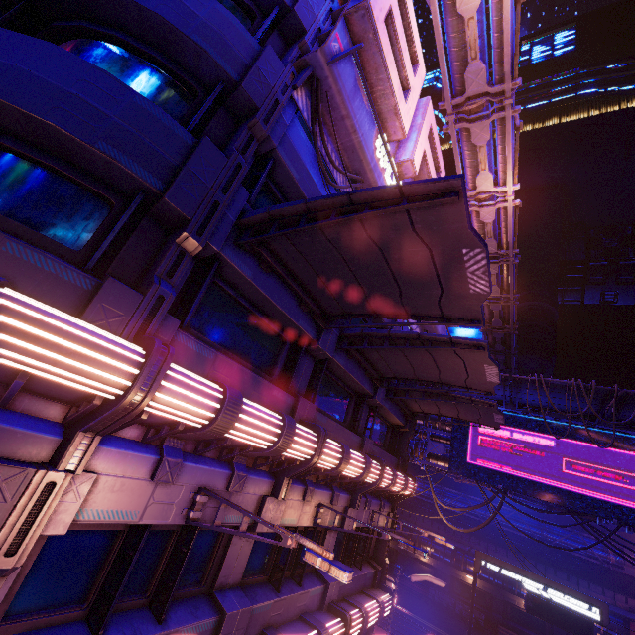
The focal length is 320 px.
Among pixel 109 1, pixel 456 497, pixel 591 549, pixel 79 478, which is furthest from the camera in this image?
pixel 456 497

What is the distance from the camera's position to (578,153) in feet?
194

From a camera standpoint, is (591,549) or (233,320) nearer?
(233,320)

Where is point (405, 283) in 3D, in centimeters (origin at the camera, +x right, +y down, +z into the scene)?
(186, -73, 673)

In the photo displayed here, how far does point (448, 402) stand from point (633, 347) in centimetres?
7517

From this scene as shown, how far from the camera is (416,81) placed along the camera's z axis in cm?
998

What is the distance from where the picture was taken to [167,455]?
5.37 m

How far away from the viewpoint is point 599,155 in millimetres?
57688

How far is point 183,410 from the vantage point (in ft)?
15.7

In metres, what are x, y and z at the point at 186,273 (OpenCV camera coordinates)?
(-2.50, -0.84, 6.04)

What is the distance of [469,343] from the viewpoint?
8.14 meters

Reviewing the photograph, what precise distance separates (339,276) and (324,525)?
8079 mm

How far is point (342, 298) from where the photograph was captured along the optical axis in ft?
26.6

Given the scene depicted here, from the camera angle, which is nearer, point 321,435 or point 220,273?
point 220,273

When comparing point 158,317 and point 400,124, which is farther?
point 400,124

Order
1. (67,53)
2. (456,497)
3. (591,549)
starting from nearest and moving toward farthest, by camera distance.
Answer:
(67,53)
(591,549)
(456,497)

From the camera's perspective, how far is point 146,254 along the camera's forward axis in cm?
528

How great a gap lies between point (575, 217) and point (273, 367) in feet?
280

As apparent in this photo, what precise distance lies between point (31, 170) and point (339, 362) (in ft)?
27.5

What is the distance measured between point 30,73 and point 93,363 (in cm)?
436

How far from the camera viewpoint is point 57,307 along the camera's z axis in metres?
4.09

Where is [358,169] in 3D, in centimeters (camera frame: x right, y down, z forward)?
(121, -437, 934)

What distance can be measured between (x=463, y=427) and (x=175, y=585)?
18.8m
